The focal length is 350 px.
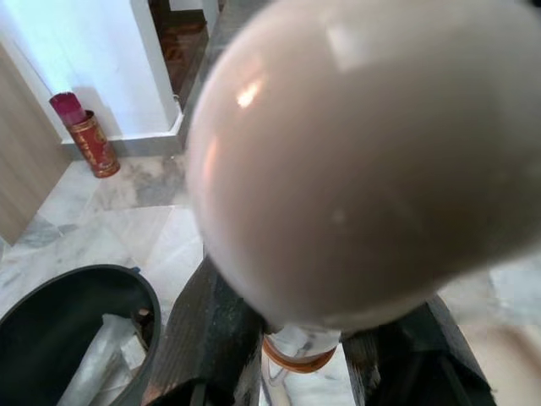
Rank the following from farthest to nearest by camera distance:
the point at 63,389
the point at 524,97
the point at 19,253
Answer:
the point at 19,253 > the point at 63,389 > the point at 524,97

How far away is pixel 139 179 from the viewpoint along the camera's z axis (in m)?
1.275

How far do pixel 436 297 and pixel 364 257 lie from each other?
2.7 centimetres

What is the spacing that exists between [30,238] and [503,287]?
4.569ft

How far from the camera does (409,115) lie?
0.056 meters

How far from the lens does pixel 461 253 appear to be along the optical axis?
65 mm

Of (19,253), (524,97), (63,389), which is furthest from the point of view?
(19,253)

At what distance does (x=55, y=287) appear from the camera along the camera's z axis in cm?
67.0

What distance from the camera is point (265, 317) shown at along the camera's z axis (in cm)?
7.1

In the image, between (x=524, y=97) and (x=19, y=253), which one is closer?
(x=524, y=97)

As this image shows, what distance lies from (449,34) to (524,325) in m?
1.014

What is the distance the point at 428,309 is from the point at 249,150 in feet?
0.160

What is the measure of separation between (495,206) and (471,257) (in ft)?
0.036

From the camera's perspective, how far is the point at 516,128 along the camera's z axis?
2.25 inches

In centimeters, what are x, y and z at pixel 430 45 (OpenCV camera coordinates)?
(2.6, -2.5, 5.6)

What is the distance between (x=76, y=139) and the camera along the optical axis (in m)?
1.177

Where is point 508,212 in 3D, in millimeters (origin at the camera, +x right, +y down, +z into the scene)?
(43, 2, 62)

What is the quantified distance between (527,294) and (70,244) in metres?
1.294

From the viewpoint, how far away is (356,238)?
60 millimetres

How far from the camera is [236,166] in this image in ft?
0.210

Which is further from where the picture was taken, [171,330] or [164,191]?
[164,191]

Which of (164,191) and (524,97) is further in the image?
(164,191)

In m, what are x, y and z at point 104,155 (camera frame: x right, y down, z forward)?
(-0.607, -0.165, 1.247)
